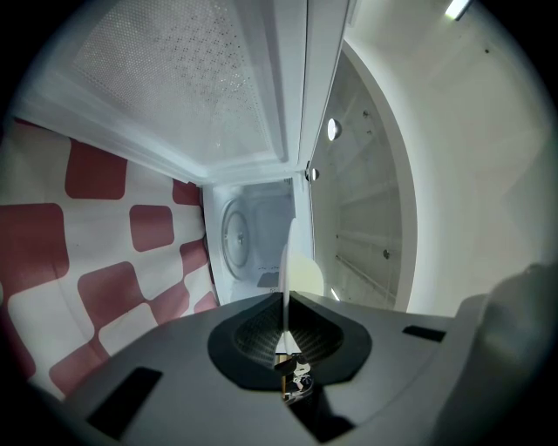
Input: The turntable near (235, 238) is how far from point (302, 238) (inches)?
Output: As the crow flies, point (302, 238) to the turntable near (235, 238) is 8.3 inches.
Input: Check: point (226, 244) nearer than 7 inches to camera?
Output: no
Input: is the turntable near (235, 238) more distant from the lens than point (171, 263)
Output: yes
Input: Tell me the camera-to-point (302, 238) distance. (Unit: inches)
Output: The estimated depth of point (302, 238) from the camera is 10.5 inches.
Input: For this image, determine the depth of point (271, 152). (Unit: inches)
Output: From the lens, point (271, 152) is about 7.3 inches away.
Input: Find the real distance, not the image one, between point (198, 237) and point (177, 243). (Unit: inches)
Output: From point (198, 237) to point (177, 243) it is 2.4 inches.
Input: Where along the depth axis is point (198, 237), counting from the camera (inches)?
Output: Point (198, 237) is at a depth of 10.7 inches.
